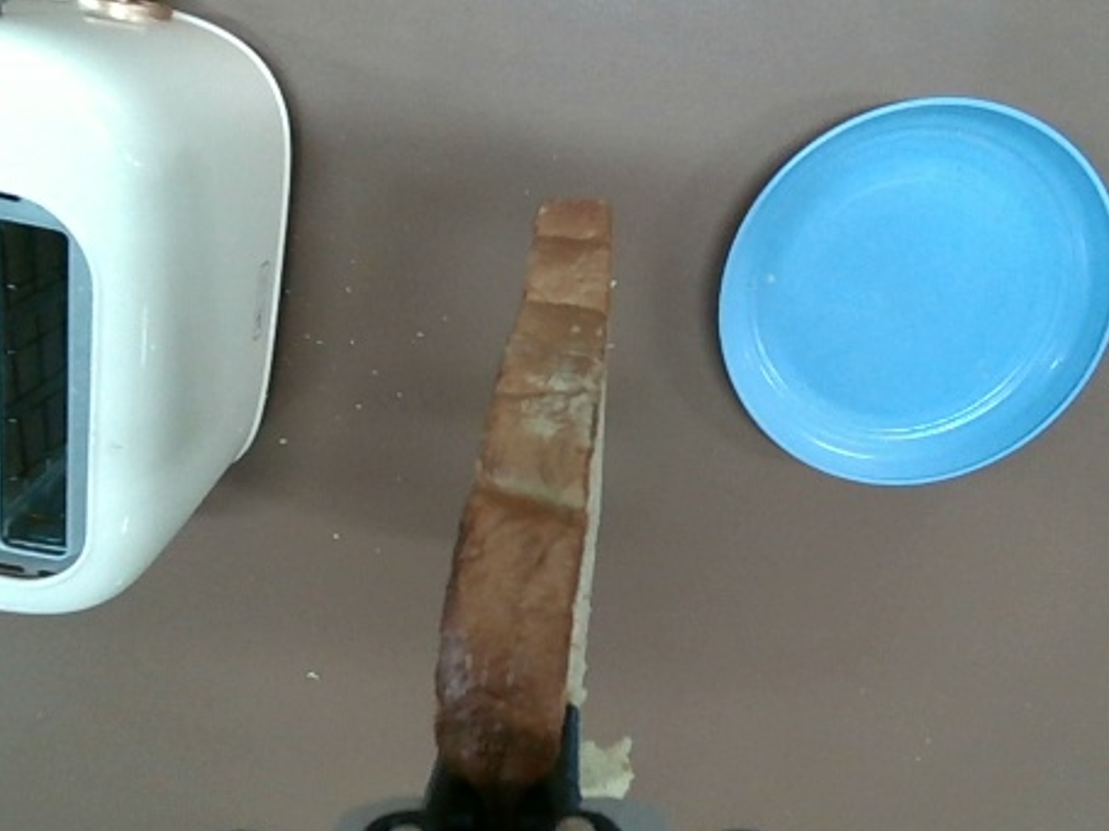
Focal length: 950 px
### If you were aiming the camera, would you swing it left or right to put the white toaster dead centre?
Left.

### If the blue plate @ [922, 281] were pushed directly away from the centre of the photo, which way would it move in the image, right or left?
Right.

